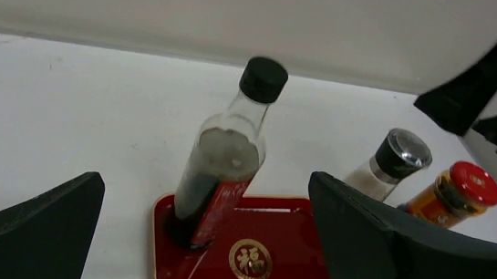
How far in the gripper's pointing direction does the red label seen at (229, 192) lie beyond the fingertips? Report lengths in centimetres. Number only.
8

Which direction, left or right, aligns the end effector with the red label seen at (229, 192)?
right

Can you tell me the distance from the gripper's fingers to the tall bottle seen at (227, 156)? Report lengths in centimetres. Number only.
15

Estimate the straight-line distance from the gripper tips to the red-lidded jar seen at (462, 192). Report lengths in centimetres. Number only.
42

